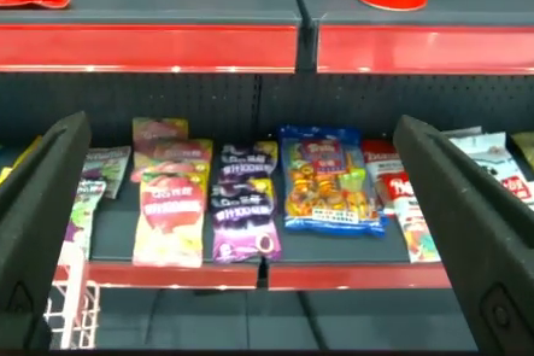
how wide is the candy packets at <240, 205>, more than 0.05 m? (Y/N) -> Y
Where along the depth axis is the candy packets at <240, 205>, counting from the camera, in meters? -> 0.681
